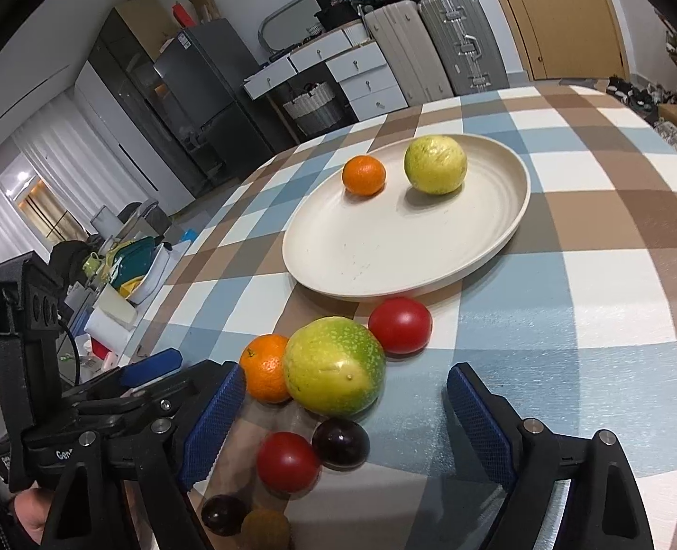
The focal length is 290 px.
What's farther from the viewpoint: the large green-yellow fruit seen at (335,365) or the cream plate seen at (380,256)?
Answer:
the cream plate
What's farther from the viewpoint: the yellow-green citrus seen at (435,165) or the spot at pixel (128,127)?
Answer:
the spot at pixel (128,127)
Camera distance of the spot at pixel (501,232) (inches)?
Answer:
around 6 in
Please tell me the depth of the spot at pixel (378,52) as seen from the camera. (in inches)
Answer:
around 57 in
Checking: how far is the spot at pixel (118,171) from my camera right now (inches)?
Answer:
around 108 in
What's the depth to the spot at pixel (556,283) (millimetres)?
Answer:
around 130 mm
